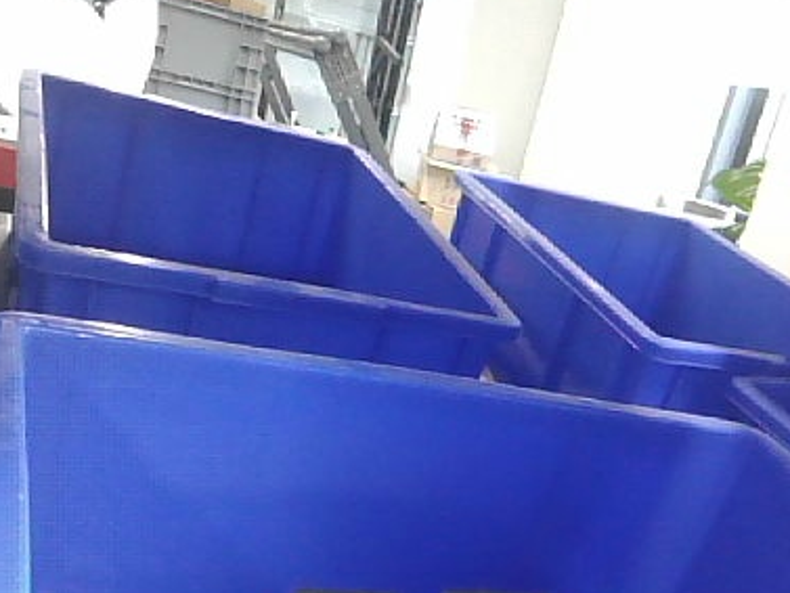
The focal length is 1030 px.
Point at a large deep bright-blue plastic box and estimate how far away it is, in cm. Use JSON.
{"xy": [168, 216], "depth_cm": 106.5}
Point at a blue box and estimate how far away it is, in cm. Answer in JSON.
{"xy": [713, 321], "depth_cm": 111.1}
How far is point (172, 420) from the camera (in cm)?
52.7
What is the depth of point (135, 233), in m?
1.06
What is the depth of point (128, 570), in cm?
55.9
